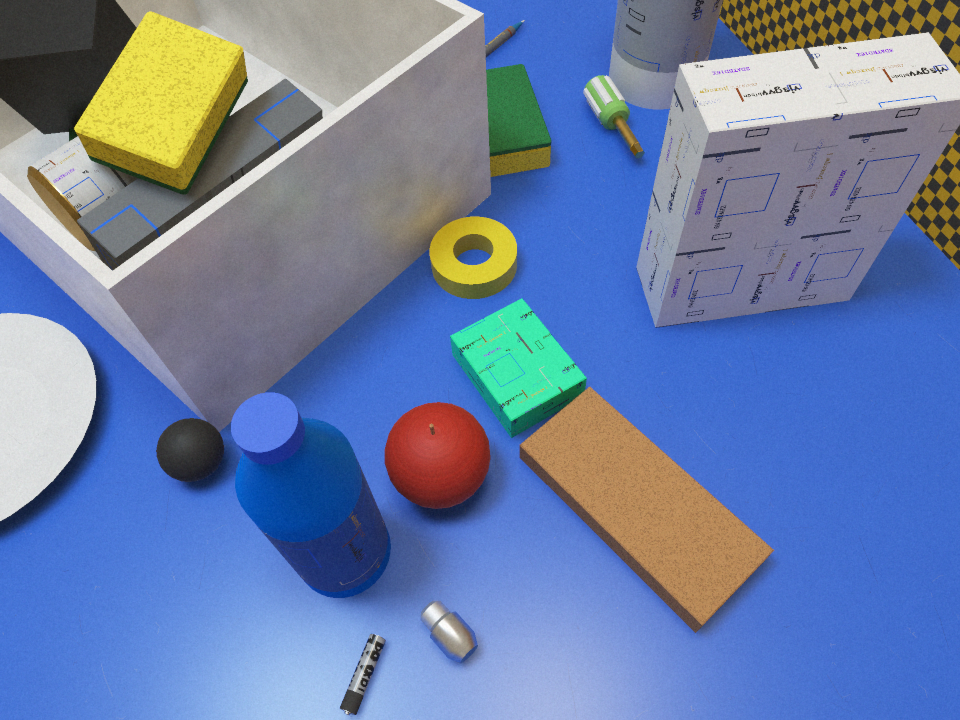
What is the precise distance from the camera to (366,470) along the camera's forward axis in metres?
0.521

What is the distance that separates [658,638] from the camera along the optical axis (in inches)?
17.90

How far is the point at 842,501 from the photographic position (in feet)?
1.624

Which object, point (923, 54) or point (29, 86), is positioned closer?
point (923, 54)

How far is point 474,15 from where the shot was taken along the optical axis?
508 millimetres

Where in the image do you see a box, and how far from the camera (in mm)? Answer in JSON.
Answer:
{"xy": [645, 507], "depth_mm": 476}

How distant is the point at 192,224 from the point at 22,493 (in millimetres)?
237

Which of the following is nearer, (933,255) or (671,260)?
(671,260)

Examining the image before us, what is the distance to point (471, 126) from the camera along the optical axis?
57.2cm

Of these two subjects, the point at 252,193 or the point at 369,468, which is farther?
the point at 369,468

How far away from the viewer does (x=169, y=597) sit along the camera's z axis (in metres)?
0.480

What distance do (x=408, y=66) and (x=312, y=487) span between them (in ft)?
0.915

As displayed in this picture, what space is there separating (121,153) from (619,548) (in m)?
0.415

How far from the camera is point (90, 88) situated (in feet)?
1.991

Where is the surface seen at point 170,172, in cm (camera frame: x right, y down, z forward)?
(-20.8, -12.6, 50.7)

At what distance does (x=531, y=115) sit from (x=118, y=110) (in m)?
0.328

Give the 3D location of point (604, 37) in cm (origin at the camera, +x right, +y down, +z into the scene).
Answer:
(12.5, -32.4, 76.0)

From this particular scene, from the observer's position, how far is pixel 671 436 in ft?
1.721
